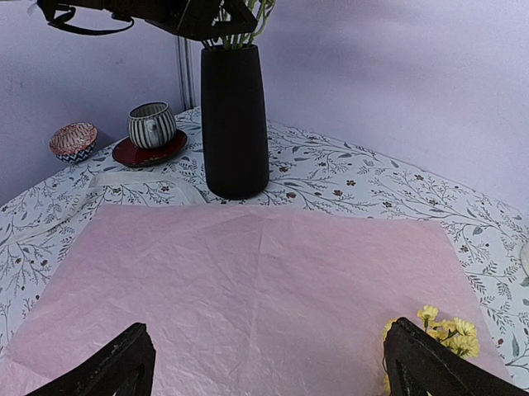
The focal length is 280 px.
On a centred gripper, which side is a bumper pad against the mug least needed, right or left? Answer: Right
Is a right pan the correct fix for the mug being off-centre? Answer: No
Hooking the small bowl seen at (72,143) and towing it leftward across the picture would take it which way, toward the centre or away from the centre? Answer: Away from the centre
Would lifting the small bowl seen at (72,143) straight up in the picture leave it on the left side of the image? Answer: Yes
